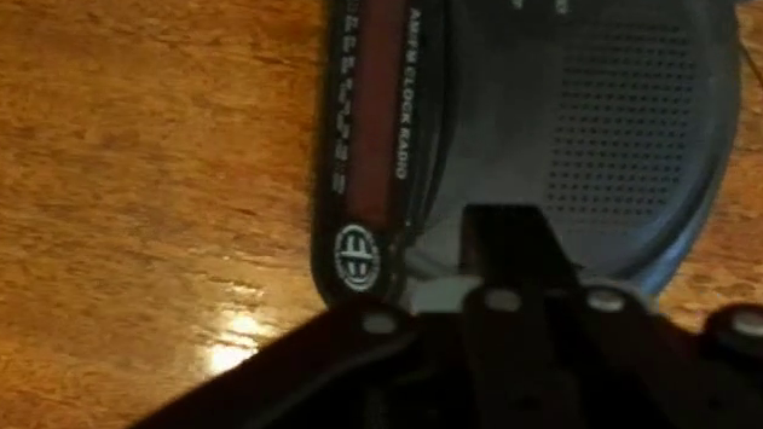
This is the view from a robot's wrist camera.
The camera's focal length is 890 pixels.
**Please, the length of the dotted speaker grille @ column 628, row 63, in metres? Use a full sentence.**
The longest visible dimension of the dotted speaker grille @ column 628, row 63 is 0.054 metres.

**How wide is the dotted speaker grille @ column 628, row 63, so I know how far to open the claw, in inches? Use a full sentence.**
The true width of the dotted speaker grille @ column 628, row 63 is 1.4 inches.

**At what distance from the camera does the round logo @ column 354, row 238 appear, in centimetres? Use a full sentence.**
Along the camera's viewing axis, the round logo @ column 354, row 238 is 25.0 centimetres out.

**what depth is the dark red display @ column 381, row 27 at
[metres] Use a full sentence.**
Relative to the camera, the dark red display @ column 381, row 27 sits at a depth of 0.234 metres.

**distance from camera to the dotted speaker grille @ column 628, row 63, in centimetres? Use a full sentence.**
The range from the camera to the dotted speaker grille @ column 628, row 63 is 21.9 centimetres.

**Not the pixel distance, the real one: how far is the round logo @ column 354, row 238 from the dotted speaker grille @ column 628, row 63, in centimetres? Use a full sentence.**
The straight-line distance between the round logo @ column 354, row 238 and the dotted speaker grille @ column 628, row 63 is 8.7 centimetres.

